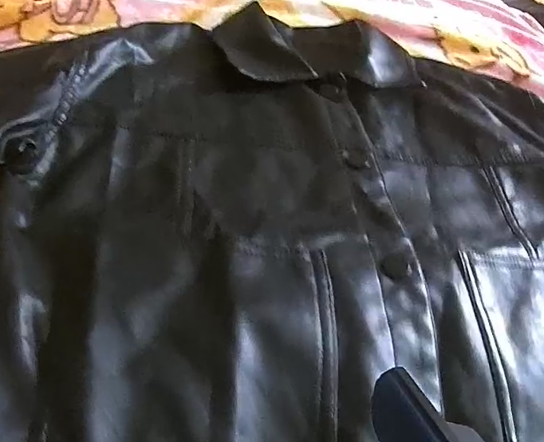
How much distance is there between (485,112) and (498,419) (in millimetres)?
294

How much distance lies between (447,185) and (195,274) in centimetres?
21.8

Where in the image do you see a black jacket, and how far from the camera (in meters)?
(250,331), 0.221 meters

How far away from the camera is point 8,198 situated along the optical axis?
0.805ft

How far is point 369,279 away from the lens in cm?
25.9

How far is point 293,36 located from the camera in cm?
48.4

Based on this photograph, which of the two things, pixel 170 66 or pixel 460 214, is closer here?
pixel 460 214

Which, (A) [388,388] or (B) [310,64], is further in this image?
(B) [310,64]

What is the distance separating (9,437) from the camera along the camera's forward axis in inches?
6.36

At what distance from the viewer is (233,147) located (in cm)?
34.1

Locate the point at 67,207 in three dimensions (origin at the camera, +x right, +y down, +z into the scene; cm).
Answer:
(-11.7, -0.9, 26.6)

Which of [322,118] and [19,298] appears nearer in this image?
[19,298]

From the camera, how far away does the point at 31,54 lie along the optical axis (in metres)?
0.348

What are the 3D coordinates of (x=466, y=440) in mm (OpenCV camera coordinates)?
(40, 41, 84)

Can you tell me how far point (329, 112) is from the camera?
15.31 inches

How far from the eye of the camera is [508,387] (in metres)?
0.232

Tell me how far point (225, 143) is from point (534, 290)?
0.232m

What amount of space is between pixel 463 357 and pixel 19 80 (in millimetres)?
346
